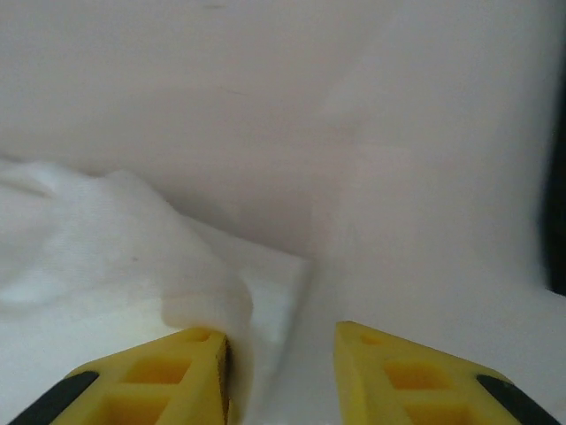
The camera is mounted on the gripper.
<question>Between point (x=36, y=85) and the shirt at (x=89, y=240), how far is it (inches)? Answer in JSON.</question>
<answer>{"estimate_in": 2.5}</answer>
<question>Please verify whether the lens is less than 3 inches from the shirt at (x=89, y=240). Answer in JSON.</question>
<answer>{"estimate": false}</answer>
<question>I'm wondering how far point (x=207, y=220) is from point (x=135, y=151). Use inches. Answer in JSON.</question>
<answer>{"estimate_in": 1.5}</answer>
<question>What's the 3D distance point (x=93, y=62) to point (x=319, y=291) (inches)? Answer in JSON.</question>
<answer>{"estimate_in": 5.0}</answer>
